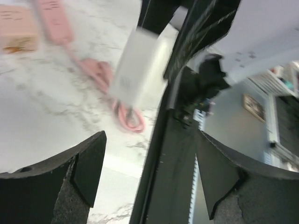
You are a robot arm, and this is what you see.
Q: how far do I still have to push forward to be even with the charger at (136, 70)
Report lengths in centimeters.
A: I'd say 3.3 cm.
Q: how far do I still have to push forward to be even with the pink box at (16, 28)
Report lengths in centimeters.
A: I'd say 21.5 cm.
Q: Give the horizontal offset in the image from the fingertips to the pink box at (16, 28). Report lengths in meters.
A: Approximately 0.220 m to the left.
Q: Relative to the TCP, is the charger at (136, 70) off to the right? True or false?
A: false
